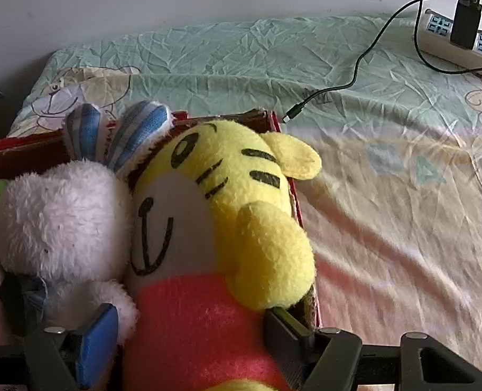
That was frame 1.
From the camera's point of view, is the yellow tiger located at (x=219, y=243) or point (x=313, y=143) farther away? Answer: Point (x=313, y=143)
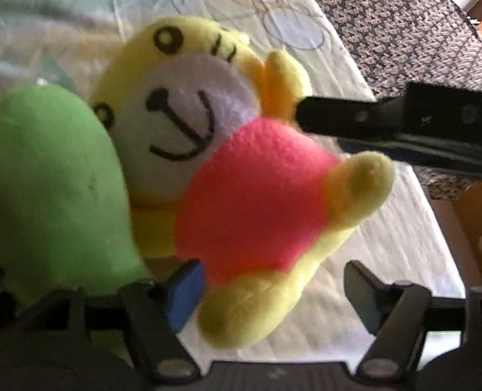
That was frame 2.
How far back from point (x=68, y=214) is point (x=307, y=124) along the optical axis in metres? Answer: Approximately 0.021 m
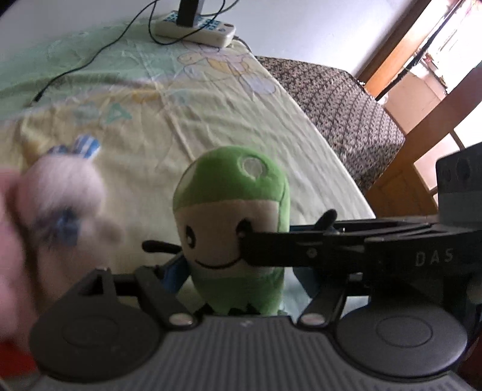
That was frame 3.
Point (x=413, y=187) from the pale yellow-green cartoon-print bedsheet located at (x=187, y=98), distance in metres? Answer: Approximately 1.230 m
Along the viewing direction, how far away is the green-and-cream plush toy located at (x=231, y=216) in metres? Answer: Approximately 0.110 m
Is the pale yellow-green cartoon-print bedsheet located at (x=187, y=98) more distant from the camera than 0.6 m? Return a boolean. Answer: False
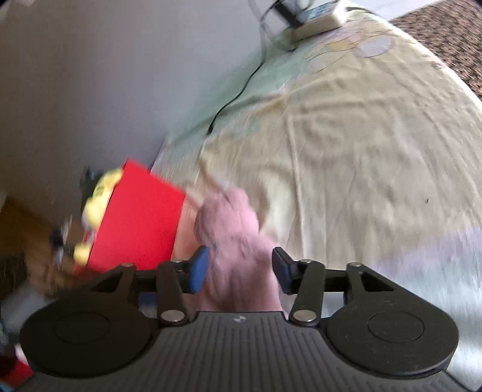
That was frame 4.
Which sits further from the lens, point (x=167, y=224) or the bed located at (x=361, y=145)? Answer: Point (x=167, y=224)
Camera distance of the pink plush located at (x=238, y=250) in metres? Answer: Approximately 0.155 m
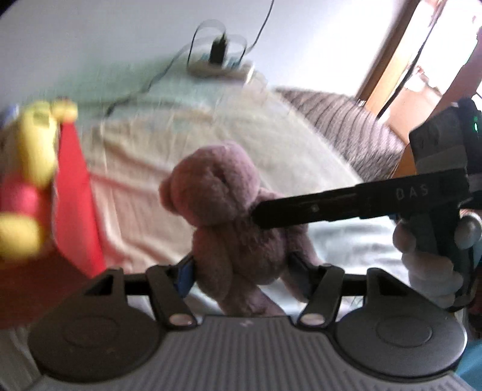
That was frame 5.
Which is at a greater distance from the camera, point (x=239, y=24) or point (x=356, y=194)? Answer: Point (x=239, y=24)
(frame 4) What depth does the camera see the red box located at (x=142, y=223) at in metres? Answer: Approximately 0.327 m
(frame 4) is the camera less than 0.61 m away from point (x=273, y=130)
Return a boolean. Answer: True
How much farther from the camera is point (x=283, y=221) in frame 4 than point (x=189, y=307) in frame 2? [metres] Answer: 0.101 m
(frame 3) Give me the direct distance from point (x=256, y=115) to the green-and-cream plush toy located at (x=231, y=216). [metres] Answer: Approximately 0.230 m
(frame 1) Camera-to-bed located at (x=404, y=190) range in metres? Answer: Approximately 0.360 m
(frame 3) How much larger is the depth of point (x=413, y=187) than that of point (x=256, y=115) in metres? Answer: Approximately 0.702 m
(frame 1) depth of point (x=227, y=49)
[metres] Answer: Approximately 0.539 m
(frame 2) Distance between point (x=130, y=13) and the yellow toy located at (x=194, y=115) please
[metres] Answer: Approximately 0.187 m
